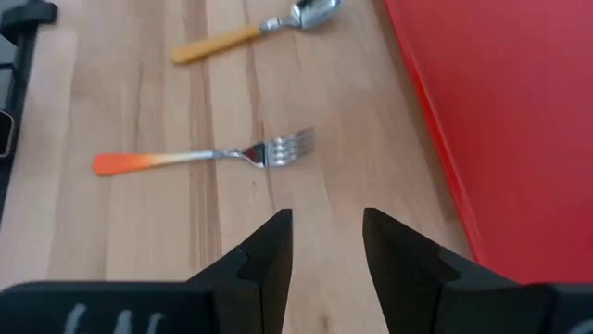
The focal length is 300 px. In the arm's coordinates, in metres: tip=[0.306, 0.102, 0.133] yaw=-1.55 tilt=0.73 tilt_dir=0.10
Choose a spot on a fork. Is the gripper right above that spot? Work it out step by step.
Fork: at (276, 152)
Going straight down, the gripper lands at: (322, 253)
Gap right in the picture ≈ -0.038 m
Gap up in the picture ≈ 0.087 m
Picture right, in the arm's axes = (cos(yaw), sin(yaw)) = (cos(-1.55), sin(-1.55)) = (0.021, -1.000)
Picture up, in the arm's axes = (-sin(yaw), cos(yaw)) = (1.000, 0.021)
Move = gap right × picture right + gap up × picture up = -0.038 × (0.021, -1.000) + 0.087 × (1.000, 0.021) = (0.086, 0.040) m
Goal = tip + move = (0.306, 0.102) + (0.086, 0.040) = (0.392, 0.142) m
Length of the move = √(0.086² + 0.040²) = 0.095 m
Lined up (within 0.02 m)? 0.095 ≥ 0.02, so no
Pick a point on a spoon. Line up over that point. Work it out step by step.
Spoon: at (308, 15)
Going straight down, the gripper lands at: (322, 253)
Gap right in the picture ≈ -0.008 m
Gap up in the picture ≈ 0.234 m
Picture right, in the arm's axes = (cos(yaw), sin(yaw)) = (cos(-1.55), sin(-1.55)) = (0.021, -1.000)
Picture up, in the arm's axes = (-sin(yaw), cos(yaw)) = (1.000, 0.021)
Move = gap right × picture right + gap up × picture up = -0.008 × (0.021, -1.000) + 0.234 × (1.000, 0.021) = (0.234, 0.013) m
Goal = tip + move = (0.306, 0.102) + (0.234, 0.013) = (0.540, 0.115) m
Length of the move = √(0.234² + 0.013²) = 0.234 m
Lined up before moving (within 0.02 m)? 0.234 ≥ 0.02, so no
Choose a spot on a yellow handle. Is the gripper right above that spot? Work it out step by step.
Yellow handle: at (196, 50)
Going straight down, the gripper lands at: (322, 253)
Gap right in the picture ≈ -0.121 m
Gap up in the picture ≈ 0.198 m
Picture right, in the arm's axes = (cos(yaw), sin(yaw)) = (cos(-1.55), sin(-1.55)) = (0.021, -1.000)
Picture up, in the arm's axes = (-sin(yaw), cos(yaw)) = (1.000, 0.021)
Move = gap right × picture right + gap up × picture up = -0.121 × (0.021, -1.000) + 0.198 × (1.000, 0.021) = (0.195, 0.125) m
Goal = tip + move = (0.306, 0.102) + (0.195, 0.125) = (0.501, 0.227) m
Length of the move = √(0.195² + 0.125²) = 0.232 m
Lined up (within 0.02 m)? 0.232 ≥ 0.02, so no
